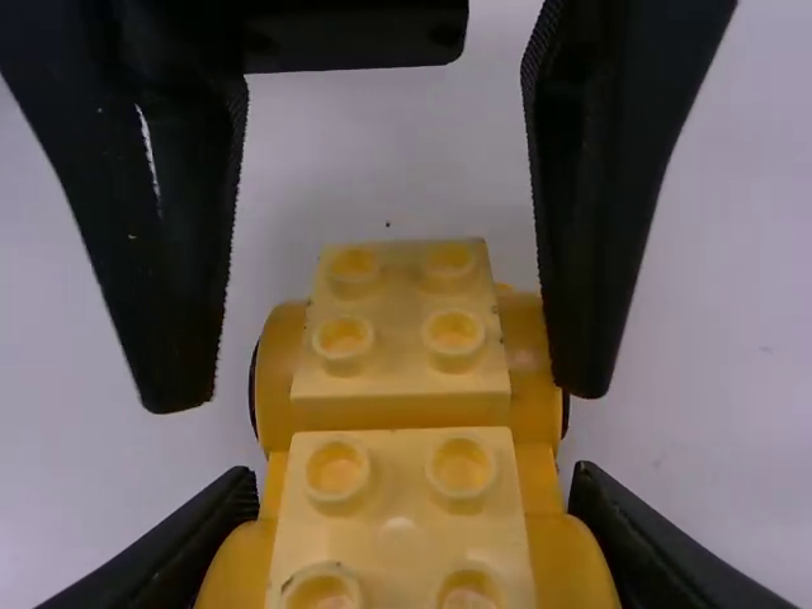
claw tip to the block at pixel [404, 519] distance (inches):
1.3
